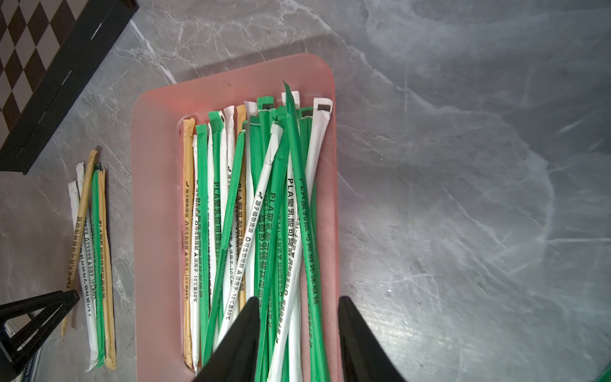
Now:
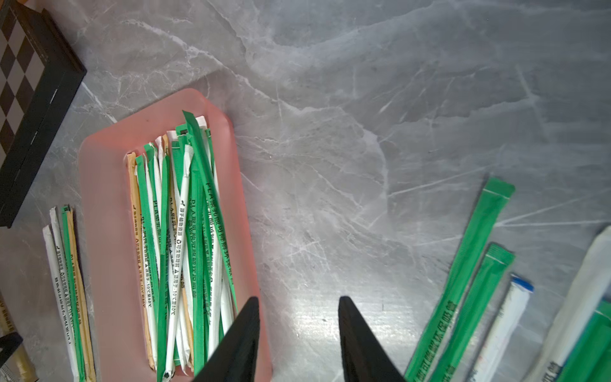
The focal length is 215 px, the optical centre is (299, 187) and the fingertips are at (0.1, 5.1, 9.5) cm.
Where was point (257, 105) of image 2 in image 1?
[373, 90]
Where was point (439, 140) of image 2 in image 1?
out of view
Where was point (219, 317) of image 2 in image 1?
[287, 335]
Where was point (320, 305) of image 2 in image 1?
[419, 348]
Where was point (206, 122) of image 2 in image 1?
[299, 99]
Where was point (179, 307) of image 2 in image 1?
[235, 311]
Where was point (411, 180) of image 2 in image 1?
[588, 229]
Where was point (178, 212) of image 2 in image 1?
[250, 204]
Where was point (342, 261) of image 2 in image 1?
[462, 305]
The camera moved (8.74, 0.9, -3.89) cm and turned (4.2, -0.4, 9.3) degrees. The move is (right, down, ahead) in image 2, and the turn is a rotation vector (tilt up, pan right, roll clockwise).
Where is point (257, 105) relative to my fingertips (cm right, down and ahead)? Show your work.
Match in image 1: (373, 90)
Lens distortion: small
Without the rotation = (373, 90) rotated by (-4.2, 0.4, -9.3) degrees = (357, 98)
Parallax in x = 357 - 257 = 100 px
Pixels from centre = 357 - 299 = 58 px
Depth = (focal length * move right - pixels from centre * move ahead) / parallax = (215 * 8.74 - 58 * (-3.89)) / 100 = (1879.1 - (-225.62)) / 100 = 2104.72 / 100 = 21.0 cm
Right of the camera ~ -4.1 cm
Down from the camera ~ -7.5 cm
From the fingertips = (right, down, depth) - fingertips = (-4.1, -7.5, 21.0) - (0.1, 5.1, 9.5) = (-4.2, -12.6, 11.5) cm
If I closed now, would that point be between the fingertips? no
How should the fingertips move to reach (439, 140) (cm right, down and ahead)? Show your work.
Match in image 1: out of view, so can't triangulate
Depth by eye ~ 15.5 cm
Right of the camera ~ 10.1 cm
Down from the camera ~ -3.2 cm
From the fingertips = (right, down, depth) - fingertips = (10.1, -3.2, 15.5) - (0.1, 5.1, 9.5) = (10.0, -8.3, 6.0) cm
If I closed now, would that point be between the fingertips? no
